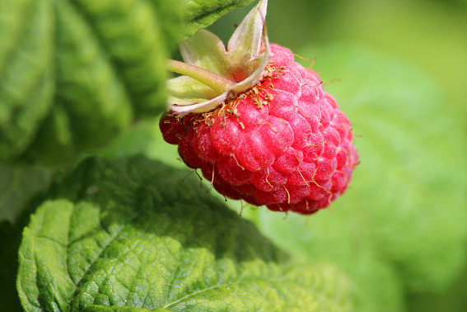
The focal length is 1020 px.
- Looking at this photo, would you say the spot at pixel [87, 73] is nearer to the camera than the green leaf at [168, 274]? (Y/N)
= Y
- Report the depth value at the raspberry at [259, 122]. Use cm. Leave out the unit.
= 11.2
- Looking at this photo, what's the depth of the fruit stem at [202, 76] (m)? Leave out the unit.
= 0.110
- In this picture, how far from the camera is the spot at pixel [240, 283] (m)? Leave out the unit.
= 0.117
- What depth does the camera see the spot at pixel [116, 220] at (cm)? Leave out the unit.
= 11.6
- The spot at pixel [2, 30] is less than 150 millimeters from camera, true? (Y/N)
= Y
